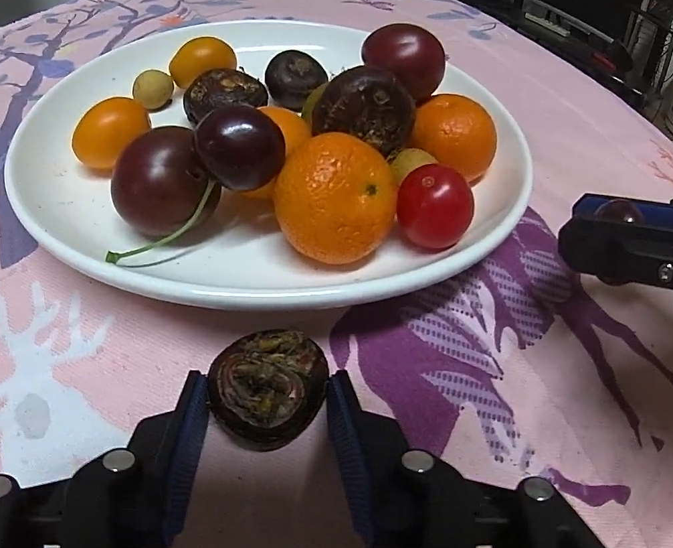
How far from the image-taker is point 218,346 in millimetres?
132

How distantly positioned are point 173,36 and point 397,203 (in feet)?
0.71

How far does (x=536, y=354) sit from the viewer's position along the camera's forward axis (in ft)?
0.49

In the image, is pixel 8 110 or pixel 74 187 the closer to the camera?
pixel 74 187

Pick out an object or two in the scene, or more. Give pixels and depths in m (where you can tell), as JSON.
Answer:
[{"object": "brown water chestnut", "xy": [267, 398]}, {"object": "red tomato", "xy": [434, 206], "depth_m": 0.138}, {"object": "white plate", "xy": [53, 203], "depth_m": 0.140}]

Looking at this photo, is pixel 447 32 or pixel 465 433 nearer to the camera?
pixel 465 433

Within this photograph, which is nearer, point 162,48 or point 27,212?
point 27,212

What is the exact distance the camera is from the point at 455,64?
12.84 inches

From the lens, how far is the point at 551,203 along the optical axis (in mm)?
213

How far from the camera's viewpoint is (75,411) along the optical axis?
4.22 inches

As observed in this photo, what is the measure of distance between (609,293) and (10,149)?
0.30 metres

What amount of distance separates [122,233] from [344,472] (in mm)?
121

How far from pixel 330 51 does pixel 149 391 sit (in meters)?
0.25

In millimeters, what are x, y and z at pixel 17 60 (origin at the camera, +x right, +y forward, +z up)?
(-300, 271, 216)

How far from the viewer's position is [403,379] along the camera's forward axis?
0.441 ft

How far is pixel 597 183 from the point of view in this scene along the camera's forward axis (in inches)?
9.35

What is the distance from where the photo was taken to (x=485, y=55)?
0.35 metres

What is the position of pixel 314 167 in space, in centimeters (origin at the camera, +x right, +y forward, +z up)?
(-0.6, 12.5, 3.3)
